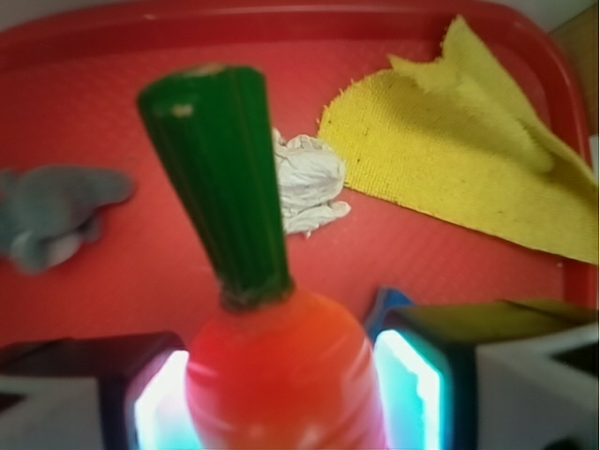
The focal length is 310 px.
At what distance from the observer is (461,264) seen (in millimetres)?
178

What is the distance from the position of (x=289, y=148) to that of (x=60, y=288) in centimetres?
14.5

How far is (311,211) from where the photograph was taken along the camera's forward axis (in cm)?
16.6

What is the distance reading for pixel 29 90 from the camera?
15.6 cm

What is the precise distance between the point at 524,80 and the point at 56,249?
11.01 inches

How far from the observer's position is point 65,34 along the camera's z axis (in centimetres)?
14.9

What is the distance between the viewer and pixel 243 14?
152 mm

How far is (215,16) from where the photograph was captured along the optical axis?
15.2 cm

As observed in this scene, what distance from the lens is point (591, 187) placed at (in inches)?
6.25

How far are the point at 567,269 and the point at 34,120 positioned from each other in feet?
1.072

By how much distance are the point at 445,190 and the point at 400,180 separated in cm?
2.7

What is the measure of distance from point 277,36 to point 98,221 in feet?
0.451

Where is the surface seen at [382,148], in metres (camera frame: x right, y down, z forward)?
(0.053, -0.044, 0.167)

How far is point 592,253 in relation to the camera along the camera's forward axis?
0.164 metres

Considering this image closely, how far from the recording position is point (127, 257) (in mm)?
163

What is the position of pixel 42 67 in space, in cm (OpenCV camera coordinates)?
(-13.3, -8.9, 15.5)

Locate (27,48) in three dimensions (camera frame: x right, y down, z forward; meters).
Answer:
(-0.140, -0.099, 0.150)

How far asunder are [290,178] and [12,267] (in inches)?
6.32
